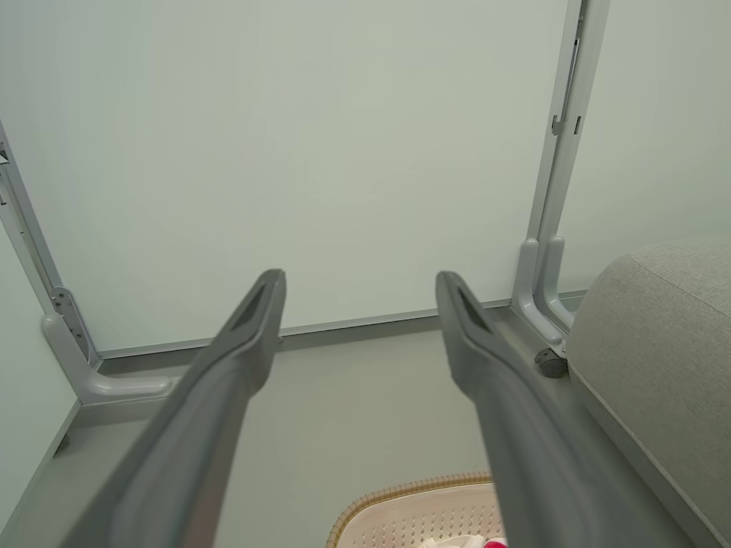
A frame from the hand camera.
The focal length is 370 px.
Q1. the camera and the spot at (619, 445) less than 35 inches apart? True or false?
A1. true

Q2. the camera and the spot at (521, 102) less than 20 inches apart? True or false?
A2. false

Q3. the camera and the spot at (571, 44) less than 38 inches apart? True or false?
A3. true

